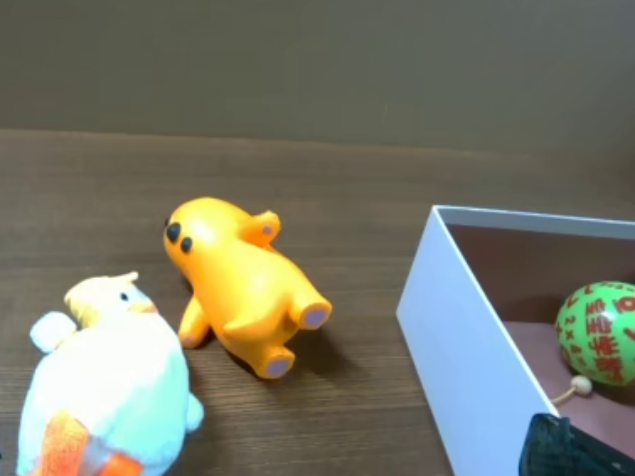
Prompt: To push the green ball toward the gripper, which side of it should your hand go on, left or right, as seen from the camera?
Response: right

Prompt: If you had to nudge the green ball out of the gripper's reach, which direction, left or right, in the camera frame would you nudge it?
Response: right

